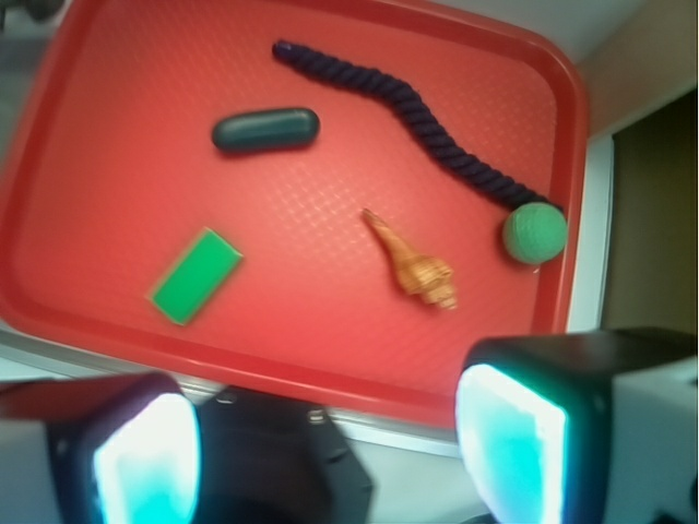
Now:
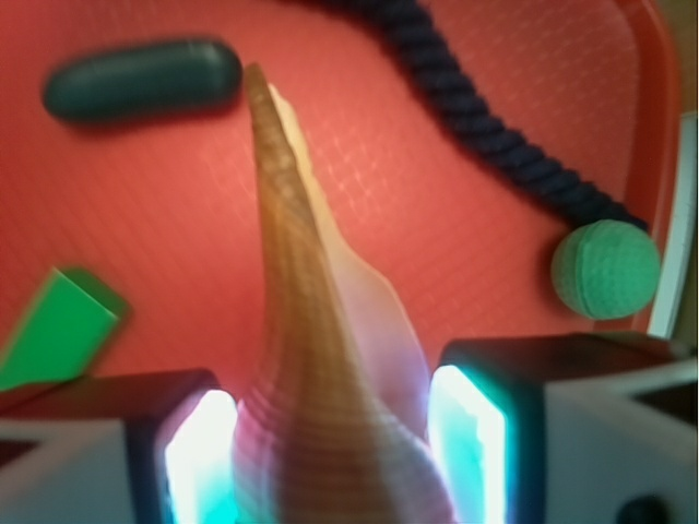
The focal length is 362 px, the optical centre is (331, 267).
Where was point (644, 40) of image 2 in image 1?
[558, 99]
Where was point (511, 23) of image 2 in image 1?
[468, 97]
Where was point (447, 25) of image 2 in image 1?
[430, 100]
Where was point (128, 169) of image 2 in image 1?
[250, 177]
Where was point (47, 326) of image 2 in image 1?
[199, 263]
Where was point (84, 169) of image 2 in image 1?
[224, 177]
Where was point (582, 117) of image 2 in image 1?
[516, 148]
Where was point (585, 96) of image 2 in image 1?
[517, 136]
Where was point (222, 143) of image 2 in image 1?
[304, 164]
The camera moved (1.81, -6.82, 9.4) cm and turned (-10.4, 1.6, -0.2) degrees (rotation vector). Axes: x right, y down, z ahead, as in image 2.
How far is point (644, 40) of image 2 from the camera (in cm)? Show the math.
In image 1: (558, 99)
Lens distortion: too large to triangulate
Depth ≈ 15.5 cm
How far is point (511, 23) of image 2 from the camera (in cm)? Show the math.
In image 1: (468, 97)
Lens distortion: too large to triangulate
Depth ≈ 14.9 cm
